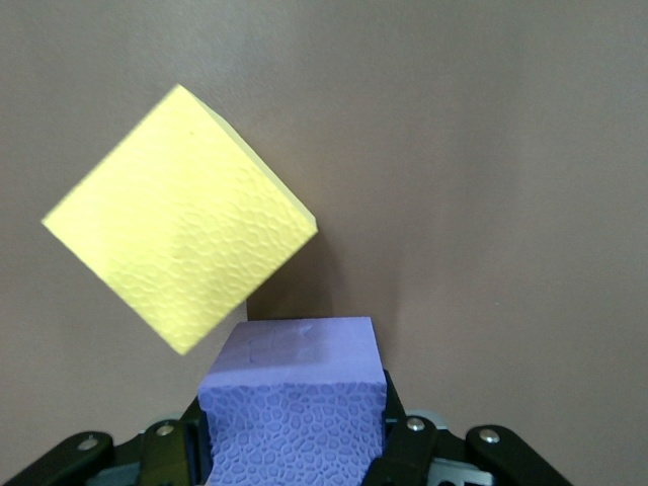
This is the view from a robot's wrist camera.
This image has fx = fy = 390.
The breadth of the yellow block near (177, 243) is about 60 mm.
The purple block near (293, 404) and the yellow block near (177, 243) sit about 61 mm from each other.
